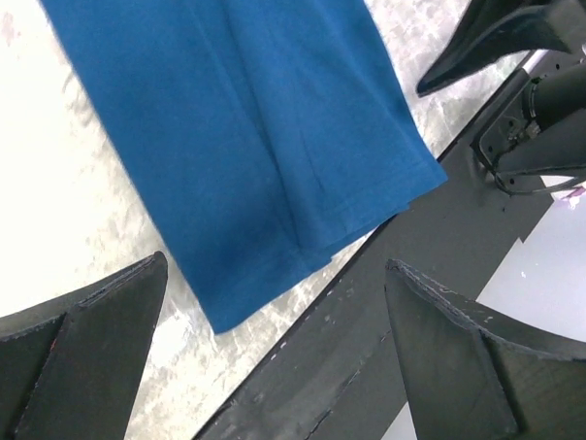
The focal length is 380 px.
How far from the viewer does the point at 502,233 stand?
364 millimetres

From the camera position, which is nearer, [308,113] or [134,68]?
[134,68]

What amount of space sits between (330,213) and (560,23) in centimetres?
17.2

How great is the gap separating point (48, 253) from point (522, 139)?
41.2 cm

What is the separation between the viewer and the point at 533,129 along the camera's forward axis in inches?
14.65

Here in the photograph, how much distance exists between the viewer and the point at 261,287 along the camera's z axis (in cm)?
26.6

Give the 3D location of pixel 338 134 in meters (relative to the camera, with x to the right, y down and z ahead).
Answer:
(0.036, -0.067, 0.300)

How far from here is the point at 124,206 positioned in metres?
0.244

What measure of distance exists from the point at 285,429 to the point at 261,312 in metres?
0.087

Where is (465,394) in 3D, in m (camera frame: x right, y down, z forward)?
(0.037, 0.038, 0.081)

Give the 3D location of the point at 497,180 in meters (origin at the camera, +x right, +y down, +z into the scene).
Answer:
(0.195, -0.038, 0.362)

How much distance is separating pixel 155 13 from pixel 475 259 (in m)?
0.328

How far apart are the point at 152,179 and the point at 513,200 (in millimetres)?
333

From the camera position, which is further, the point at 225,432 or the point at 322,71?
the point at 322,71

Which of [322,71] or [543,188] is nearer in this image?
[322,71]

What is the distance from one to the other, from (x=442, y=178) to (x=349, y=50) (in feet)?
0.433

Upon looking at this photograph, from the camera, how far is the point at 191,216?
251 millimetres

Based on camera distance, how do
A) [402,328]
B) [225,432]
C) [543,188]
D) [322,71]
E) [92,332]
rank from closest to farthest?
[92,332] → [402,328] → [225,432] → [322,71] → [543,188]

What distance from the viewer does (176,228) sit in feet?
0.812

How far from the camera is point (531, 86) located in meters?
0.370

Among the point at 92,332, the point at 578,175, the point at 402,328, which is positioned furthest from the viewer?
the point at 578,175

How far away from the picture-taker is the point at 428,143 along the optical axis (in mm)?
341

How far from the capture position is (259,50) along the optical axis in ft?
0.900
